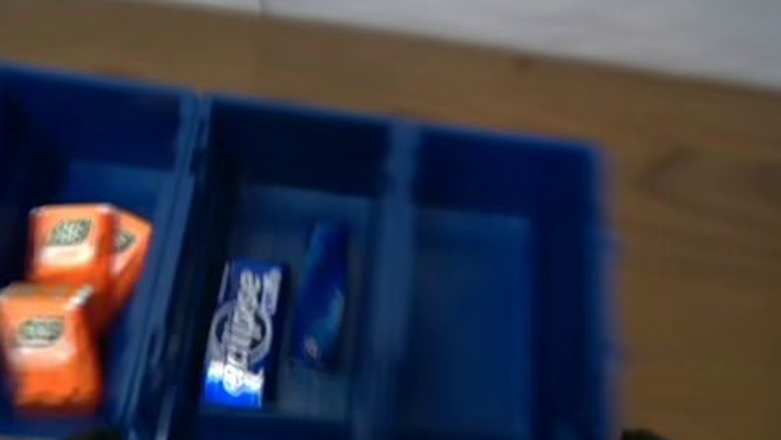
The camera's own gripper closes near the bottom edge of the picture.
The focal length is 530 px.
- Side of the blue tray @ (594,280) with respect to the end effector: left or right?
- right
- Is the blue tray @ (594,280) still farther away than 20 centimetres along the line the tool tip is pointing? (Y/N)
- N
